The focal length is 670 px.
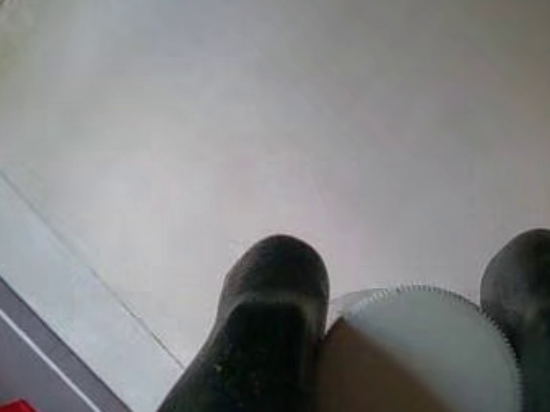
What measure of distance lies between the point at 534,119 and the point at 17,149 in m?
0.521

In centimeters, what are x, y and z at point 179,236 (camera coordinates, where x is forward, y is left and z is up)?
(68.0, 9.2, -3.1)

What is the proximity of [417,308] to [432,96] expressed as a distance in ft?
1.748

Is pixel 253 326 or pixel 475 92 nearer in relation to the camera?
pixel 253 326

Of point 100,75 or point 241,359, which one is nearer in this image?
point 241,359

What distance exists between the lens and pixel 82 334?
72.6cm

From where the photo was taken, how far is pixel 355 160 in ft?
2.015

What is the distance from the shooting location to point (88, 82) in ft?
2.299

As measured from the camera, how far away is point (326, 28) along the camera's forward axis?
24.20 inches

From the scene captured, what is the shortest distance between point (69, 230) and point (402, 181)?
13.86 inches

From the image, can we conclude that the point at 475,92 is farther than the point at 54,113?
No

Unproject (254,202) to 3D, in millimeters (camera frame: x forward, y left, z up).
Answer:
(652, 17, 3)

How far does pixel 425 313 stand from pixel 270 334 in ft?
0.068

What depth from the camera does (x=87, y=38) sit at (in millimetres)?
697

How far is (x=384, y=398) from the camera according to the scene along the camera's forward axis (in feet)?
0.250

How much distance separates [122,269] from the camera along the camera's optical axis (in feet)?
2.307

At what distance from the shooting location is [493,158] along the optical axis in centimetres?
57.3

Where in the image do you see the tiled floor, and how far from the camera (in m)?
(327, 61), 0.616 m
